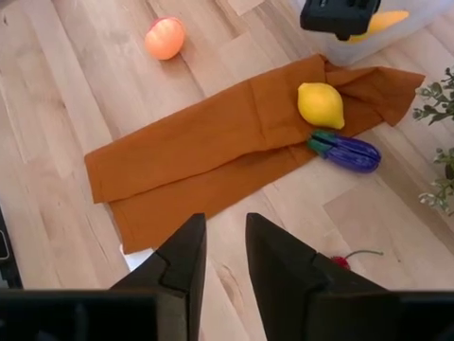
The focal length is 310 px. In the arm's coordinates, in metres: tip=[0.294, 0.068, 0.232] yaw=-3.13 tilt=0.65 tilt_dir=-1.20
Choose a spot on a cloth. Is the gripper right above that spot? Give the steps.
Cloth: pixel (222, 152)
Spot straight below the gripper: (267, 242)
Error right in the image ≈ -0.047 m
Error up in the image ≈ 0.105 m
Image right, in the arm's axes = (cos(yaw), sin(yaw)) = (cos(-3.13), sin(-3.13)) = (-1.000, -0.012)
Image up, in the arm's axes = (-sin(yaw), cos(yaw)) = (0.012, -1.000)
Move = error right × image right + error up × image up = -0.047 × (-1.000, -0.012) + 0.105 × (0.012, -1.000) = (0.048, -0.104) m
Target = tip + move = (0.294, 0.068) + (0.048, -0.104) = (0.342, -0.036) m
Distance to move = √(0.048² + (-0.104)²) = 0.115 m
Lined up (within 0.02 m)? 0.115 ≥ 0.02, so no
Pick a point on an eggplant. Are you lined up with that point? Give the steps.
Eggplant: pixel (347, 152)
Spot straight below the gripper: (267, 242)
Error right in the image ≈ 0.088 m
Error up in the image ≈ 0.092 m
Image right, in the arm's axes = (cos(yaw), sin(yaw)) = (cos(-3.13), sin(-3.13)) = (-1.000, -0.012)
Image up, in the arm's axes = (-sin(yaw), cos(yaw)) = (0.012, -1.000)
Move = error right × image right + error up × image up = 0.088 × (-1.000, -0.012) + 0.092 × (0.012, -1.000) = (-0.087, -0.093) m
Target = tip + move = (0.294, 0.068) + (-0.087, -0.093) = (0.207, -0.025) m
Distance to move = √((-0.087)² + (-0.093)²) = 0.127 m
Lined up (within 0.02 m)? 0.127 ≥ 0.02, so no
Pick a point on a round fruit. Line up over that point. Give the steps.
Round fruit: pixel (164, 39)
Spot straight below the gripper: (267, 242)
Error right in the image ≈ -0.116 m
Error up in the image ≈ 0.253 m
Image right, in the arm's axes = (cos(yaw), sin(yaw)) = (cos(-3.13), sin(-3.13)) = (-1.000, -0.012)
Image up, in the arm's axes = (-sin(yaw), cos(yaw)) = (0.012, -1.000)
Move = error right × image right + error up × image up = -0.116 × (-1.000, -0.012) + 0.253 × (0.012, -1.000) = (0.119, -0.252) m
Target = tip + move = (0.294, 0.068) + (0.119, -0.252) = (0.413, -0.184) m
Distance to move = √(0.119² + (-0.252)²) = 0.279 m
Already lined up (within 0.02 m)? 0.279 ≥ 0.02, so no
